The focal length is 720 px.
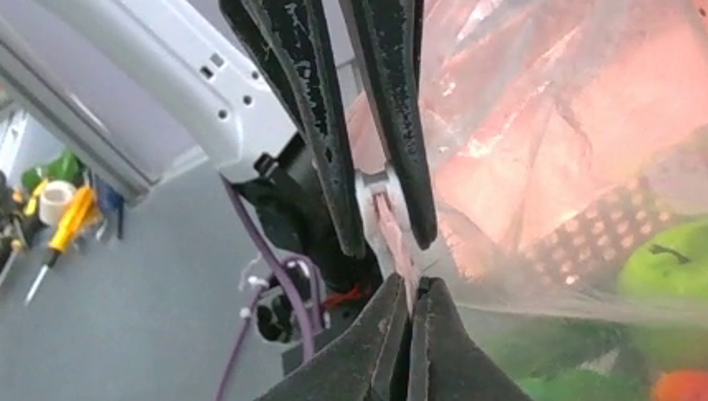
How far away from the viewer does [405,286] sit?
13.4 centimetres

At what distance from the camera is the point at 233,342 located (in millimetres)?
603

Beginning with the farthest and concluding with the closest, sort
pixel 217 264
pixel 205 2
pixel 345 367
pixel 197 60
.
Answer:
pixel 205 2 → pixel 217 264 → pixel 197 60 → pixel 345 367

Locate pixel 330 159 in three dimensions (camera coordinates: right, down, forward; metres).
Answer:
(-0.004, -0.008, 0.147)

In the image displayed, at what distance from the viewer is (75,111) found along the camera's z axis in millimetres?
775

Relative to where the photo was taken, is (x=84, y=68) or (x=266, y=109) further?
(x=84, y=68)

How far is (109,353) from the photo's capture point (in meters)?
0.678

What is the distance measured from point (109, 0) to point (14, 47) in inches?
13.86

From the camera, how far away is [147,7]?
0.436m

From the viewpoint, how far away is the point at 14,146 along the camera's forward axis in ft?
3.695

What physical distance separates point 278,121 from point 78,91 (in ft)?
1.280

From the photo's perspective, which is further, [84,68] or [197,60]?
[84,68]

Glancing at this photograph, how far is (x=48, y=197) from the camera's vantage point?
2.867 feet

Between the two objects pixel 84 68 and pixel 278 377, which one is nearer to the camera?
pixel 278 377

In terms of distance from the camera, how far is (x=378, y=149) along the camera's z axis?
15.2 cm

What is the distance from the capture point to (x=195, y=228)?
73.9 cm

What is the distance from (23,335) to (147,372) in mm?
206

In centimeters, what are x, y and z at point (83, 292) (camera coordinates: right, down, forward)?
(-27.2, 9.4, 76.7)

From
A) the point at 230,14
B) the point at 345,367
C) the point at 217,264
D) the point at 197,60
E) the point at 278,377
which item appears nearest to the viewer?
the point at 345,367

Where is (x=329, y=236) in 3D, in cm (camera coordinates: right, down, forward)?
(-1.6, 2.5, 50.9)

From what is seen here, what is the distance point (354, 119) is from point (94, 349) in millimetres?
611

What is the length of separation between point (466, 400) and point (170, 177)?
2.563 ft

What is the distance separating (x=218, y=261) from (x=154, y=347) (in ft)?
0.305
